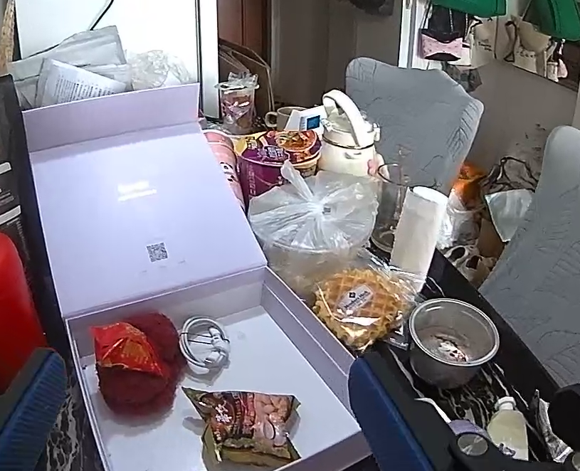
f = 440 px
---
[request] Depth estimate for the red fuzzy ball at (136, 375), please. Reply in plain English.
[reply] The camera is 33.7 cm from the red fuzzy ball at (136, 375).
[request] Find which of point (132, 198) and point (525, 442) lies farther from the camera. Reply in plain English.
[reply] My answer is point (132, 198).
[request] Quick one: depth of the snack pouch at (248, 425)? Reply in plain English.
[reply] Depth: 31.5 cm.
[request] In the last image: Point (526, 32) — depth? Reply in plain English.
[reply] About 202.5 cm.
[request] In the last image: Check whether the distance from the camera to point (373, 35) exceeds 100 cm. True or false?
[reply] True.
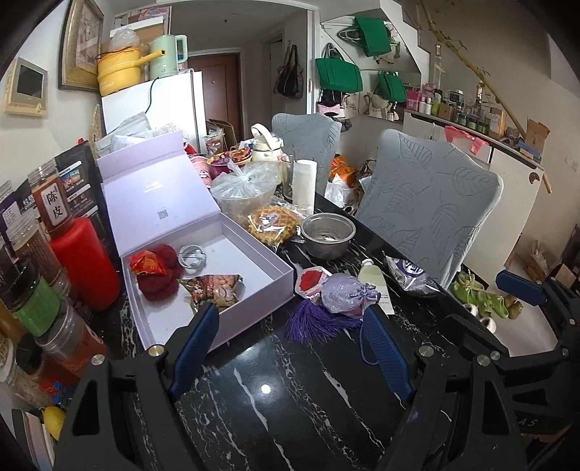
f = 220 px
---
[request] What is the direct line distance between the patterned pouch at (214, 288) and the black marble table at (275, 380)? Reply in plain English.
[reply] Just about 14.8 cm.
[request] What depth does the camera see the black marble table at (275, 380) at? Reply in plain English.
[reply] I'd estimate 23.0 cm.
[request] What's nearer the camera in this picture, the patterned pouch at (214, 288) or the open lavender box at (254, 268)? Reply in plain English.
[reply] The patterned pouch is the nearer one.
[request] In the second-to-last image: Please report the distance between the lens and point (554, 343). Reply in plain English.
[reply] 61.2 cm or so.
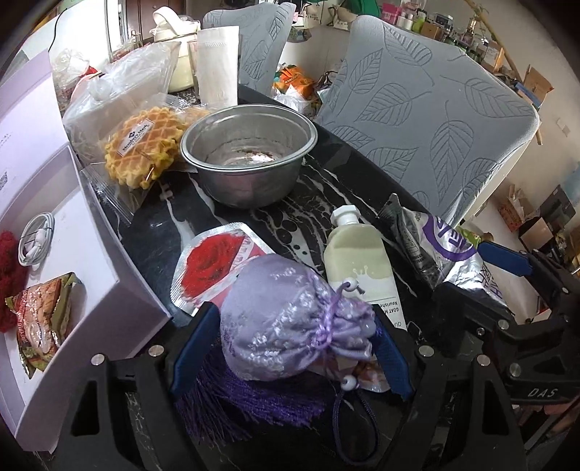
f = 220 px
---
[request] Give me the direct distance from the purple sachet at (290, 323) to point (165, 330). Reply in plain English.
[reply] Straight line: 8.5 cm.
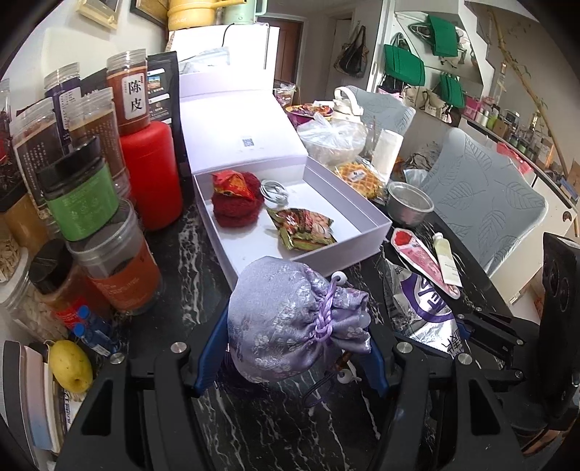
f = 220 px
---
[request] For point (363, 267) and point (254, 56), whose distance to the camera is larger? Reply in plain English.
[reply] The farther one is point (254, 56).
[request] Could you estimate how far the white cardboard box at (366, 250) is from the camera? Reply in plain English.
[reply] The camera is 29.3 cm from the white cardboard box at (366, 250).
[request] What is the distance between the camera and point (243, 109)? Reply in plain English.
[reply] Around 39.2 cm.
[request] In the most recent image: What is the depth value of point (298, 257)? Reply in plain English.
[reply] About 22.0 cm from the camera.
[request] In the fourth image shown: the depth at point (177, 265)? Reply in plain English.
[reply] That's 26.6 cm.
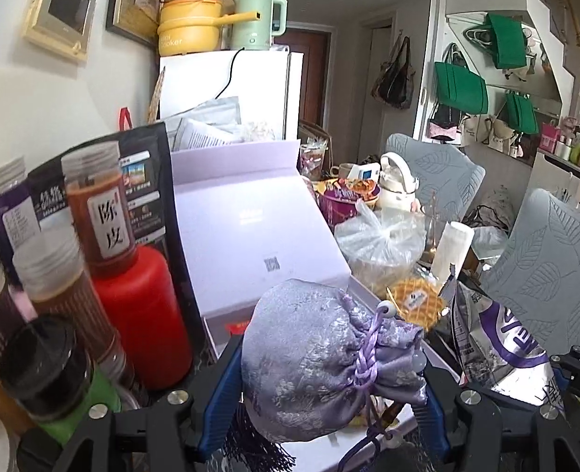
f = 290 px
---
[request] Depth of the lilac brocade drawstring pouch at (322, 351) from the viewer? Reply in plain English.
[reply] It's about 8.1 cm away.
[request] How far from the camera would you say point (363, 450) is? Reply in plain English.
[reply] Close to 19.3 cm.
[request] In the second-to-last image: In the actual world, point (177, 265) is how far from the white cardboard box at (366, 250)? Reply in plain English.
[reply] They're about 25.6 cm apart.
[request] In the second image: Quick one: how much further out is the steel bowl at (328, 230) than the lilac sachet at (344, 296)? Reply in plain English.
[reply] Around 15.0 cm deeper.
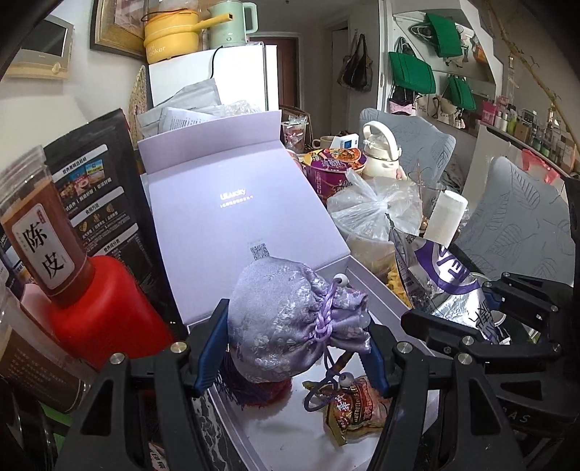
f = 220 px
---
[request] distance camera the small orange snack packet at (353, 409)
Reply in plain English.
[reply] 15.6 cm, roughly.
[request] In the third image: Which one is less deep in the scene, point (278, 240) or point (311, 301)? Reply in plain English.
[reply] Point (311, 301), I think.
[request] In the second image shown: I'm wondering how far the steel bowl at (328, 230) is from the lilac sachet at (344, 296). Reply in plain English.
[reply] Best guess: 17.9 cm.
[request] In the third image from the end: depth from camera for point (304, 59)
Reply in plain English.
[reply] About 266.6 cm.
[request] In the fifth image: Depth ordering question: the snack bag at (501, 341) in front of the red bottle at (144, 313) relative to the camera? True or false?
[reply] True.
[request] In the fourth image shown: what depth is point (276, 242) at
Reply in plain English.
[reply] It's 30.9 cm away.
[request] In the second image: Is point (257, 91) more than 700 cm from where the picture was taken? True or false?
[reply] False.
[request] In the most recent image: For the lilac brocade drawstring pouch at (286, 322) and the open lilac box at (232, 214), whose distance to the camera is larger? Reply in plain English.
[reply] The more distant is the open lilac box.
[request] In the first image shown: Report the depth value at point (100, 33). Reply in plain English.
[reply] It's 55.5 cm away.
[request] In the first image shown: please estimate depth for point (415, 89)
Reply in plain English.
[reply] 89.3 cm from the camera.
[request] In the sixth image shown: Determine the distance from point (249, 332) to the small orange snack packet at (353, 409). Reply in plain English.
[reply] 15.3 cm
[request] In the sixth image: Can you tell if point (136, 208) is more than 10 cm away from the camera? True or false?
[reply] True.
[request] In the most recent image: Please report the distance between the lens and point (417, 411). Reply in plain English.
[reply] It's 4.2 cm away.
